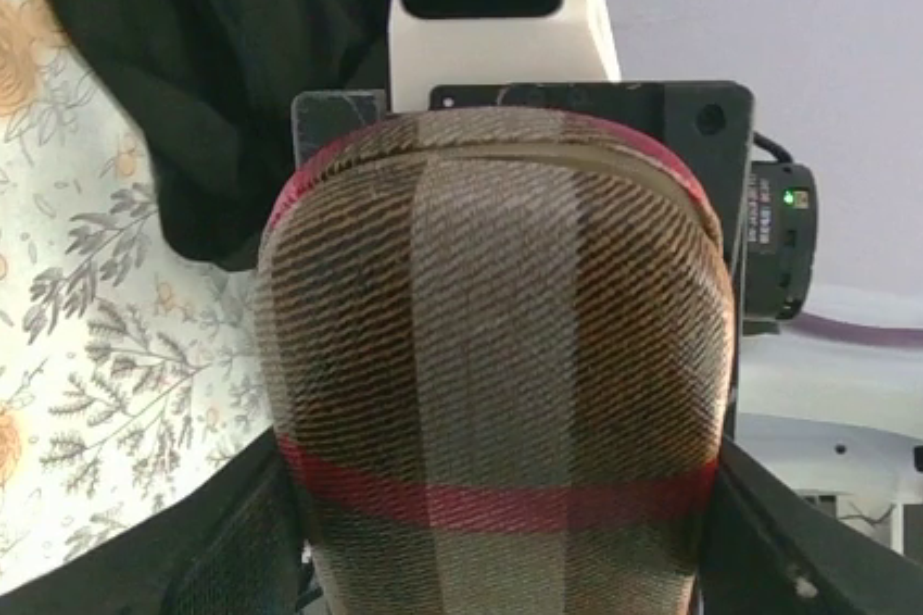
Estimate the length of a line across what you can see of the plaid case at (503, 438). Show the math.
Actual size: about 5.8 cm
Edge pixels: (279, 438), (719, 438)
Apparent size = 719 - 279 = 440 px
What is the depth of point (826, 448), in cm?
46.4
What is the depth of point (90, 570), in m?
0.089
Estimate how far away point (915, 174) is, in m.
0.726
